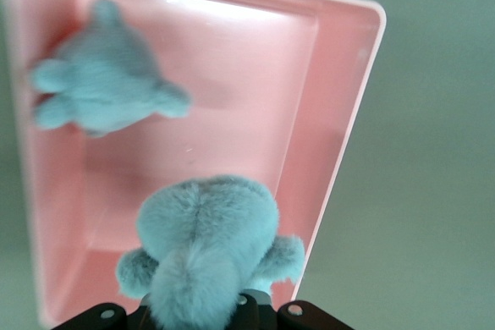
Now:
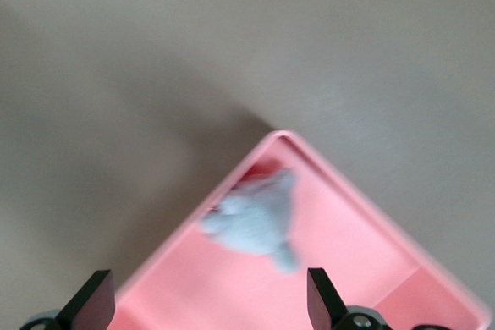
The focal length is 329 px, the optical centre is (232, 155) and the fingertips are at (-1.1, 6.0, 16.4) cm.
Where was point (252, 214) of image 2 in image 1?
[87, 75]
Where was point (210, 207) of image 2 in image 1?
[31, 98]
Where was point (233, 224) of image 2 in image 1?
[76, 100]
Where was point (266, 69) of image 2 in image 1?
out of view
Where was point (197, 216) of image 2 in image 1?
[25, 117]
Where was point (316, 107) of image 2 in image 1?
out of view
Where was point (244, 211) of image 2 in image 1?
[75, 77]
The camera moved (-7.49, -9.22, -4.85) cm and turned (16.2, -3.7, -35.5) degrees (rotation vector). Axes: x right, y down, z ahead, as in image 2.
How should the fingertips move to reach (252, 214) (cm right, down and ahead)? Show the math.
Match in image 1: (87, 75)
Lens distortion: small
Corrected for the turn = (87, 75) rotated by (-16.2, 3.7, 35.5) degrees = (158, 107)
Parallax in y = 107 - 214 = -107 px
Pixels from centre = 107 - 155 = -48 px
Depth = (focal length * move down - pixels from centre * move ahead) / parallax = (329 * (-9.22) - (-48) * (-4.85)) / (-107) = (-3033.38 - 232.8) / (-107) = -3266.18 / (-107) = 30.5 cm
Right of the camera = (x - centre x) * depth / focal length = (252 - 232) * 30.5 / 329 = 1.9 cm
Down from the camera = (y - centre y) * depth / focal length = (214 - 155) * 30.5 / 329 = 5.5 cm
Offset = (right, down, depth) - fingertips = (1.9, 5.5, 30.5) - (-1.1, 6.0, 16.4) = (3.0, -0.5, 14.1) cm
If I closed now, would that point be between the fingertips? no
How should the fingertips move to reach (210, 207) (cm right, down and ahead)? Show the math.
Match in image 1: (31, 98)
Lens distortion: small
Corrected for the turn = (31, 98) rotated by (-16.2, 3.7, 35.5) degrees = (105, 95)
Parallax in y = 95 - 207 = -112 px
Pixels from centre = 95 - 155 = -60 px
Depth = (focal length * move down - pixels from centre * move ahead) / parallax = (329 * (-9.22) - (-60) * (-4.85)) / (-112) = (-3033.38 - 291) / (-112) = -3324.38 / (-112) = 29.7 cm
Right of the camera = (x - centre x) * depth / focal length = (210 - 232) * 29.7 / 329 = -2.0 cm
Down from the camera = (y - centre y) * depth / focal length = (207 - 155) * 29.7 / 329 = 4.7 cm
Offset = (right, down, depth) - fingertips = (-2.0, 4.7, 29.7) - (-1.1, 6.0, 16.4) = (-0.9, -1.3, 13.3) cm
If I closed now, would that point be between the fingertips? no
